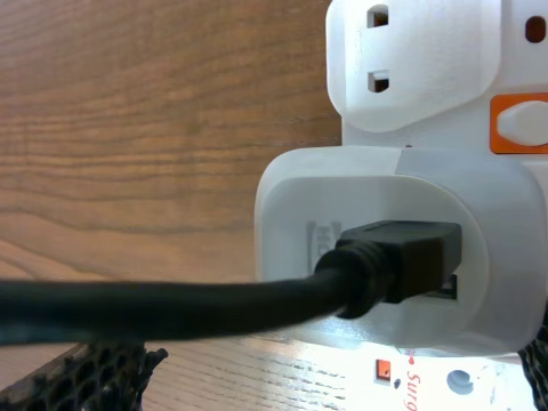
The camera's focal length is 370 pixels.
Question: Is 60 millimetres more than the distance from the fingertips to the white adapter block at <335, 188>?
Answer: Yes.

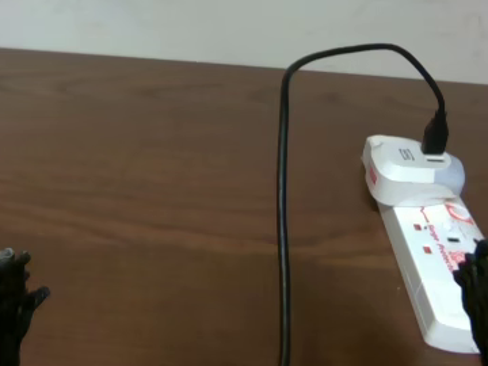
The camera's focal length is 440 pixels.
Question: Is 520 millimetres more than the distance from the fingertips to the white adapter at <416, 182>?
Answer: Yes.

